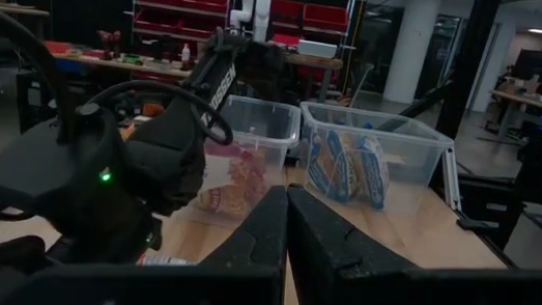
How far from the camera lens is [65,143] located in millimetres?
204

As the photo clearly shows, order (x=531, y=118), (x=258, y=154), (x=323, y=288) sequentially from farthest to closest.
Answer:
(x=531, y=118) > (x=258, y=154) > (x=323, y=288)

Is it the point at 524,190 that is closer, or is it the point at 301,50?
the point at 524,190

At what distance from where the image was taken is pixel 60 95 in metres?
0.19

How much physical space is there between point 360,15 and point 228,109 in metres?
4.78

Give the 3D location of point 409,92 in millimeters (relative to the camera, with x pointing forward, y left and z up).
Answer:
(5172, -2120, 914)

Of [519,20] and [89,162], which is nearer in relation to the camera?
[89,162]

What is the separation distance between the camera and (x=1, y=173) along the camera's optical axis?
0.613ft

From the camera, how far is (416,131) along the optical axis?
2.257 ft

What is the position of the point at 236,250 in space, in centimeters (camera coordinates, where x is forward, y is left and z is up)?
(6.5, 0.7, -1.9)

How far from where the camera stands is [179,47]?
11.019 feet

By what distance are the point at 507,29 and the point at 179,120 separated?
6.22m

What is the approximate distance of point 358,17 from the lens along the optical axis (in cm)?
486.7

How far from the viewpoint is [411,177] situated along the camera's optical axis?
60.4 cm

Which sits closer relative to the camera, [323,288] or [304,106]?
[323,288]

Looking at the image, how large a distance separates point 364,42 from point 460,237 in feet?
16.16

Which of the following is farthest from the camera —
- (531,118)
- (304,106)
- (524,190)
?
(531,118)

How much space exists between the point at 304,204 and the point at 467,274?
0.06 meters

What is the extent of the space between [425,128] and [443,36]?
17.206 ft

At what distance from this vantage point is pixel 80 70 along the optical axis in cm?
289.4

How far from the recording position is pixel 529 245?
2.81m

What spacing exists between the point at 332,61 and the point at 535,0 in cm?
420.8

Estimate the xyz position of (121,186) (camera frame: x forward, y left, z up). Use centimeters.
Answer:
(22.8, 10.3, -2.3)
